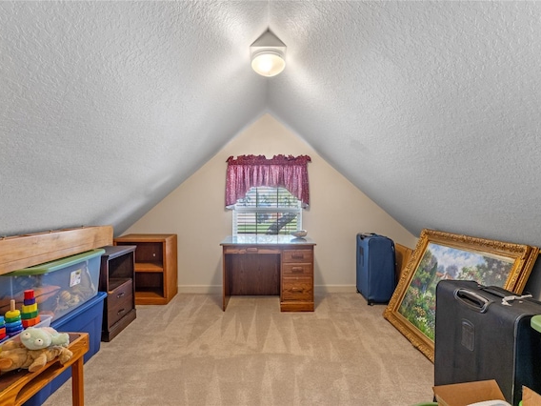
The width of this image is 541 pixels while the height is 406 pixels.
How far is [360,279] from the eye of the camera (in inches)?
146

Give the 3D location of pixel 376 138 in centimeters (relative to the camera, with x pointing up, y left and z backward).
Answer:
(49, -81, -218)

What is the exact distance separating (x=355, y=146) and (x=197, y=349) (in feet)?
7.27

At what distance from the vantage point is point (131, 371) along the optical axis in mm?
2074

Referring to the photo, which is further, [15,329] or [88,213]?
[88,213]

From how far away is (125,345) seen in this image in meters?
2.46

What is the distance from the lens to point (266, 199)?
4.02m

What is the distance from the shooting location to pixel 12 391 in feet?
3.86

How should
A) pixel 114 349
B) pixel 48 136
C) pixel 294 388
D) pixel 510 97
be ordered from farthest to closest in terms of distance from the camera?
pixel 114 349
pixel 294 388
pixel 48 136
pixel 510 97

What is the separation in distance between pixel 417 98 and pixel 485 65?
0.42 metres

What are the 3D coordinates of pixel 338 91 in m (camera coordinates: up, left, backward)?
(0.76, -0.47, -1.97)

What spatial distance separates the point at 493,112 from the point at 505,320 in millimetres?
925

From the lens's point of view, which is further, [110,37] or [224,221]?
[224,221]

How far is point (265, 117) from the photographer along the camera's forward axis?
3.91m

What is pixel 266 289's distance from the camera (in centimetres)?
379

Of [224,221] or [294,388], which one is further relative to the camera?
[224,221]

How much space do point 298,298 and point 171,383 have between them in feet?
5.36

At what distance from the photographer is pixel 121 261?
3.17m

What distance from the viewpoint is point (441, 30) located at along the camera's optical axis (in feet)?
3.50

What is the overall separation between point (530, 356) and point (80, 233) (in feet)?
9.99

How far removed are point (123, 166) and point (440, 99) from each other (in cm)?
208

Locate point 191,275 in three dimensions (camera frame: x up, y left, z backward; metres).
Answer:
(-1.00, 1.07, -3.92)

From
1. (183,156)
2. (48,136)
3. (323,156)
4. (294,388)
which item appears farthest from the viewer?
(323,156)
